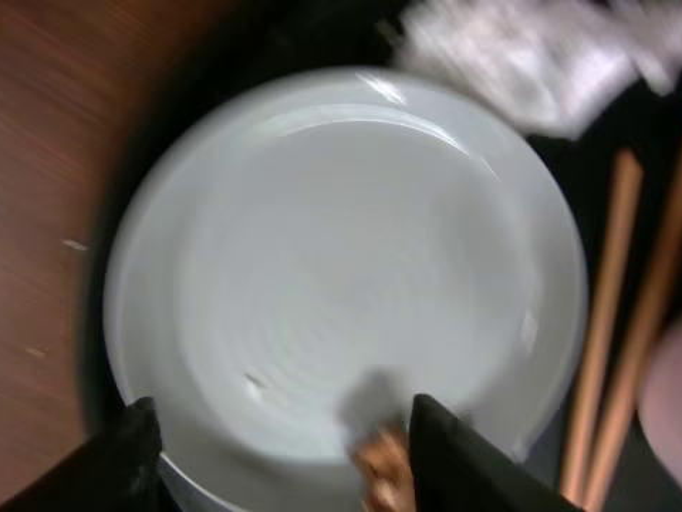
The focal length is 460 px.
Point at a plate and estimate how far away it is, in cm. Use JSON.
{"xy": [345, 275], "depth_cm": 19.5}
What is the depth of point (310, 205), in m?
0.18
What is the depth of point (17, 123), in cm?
17.6
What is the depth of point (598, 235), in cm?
20.4
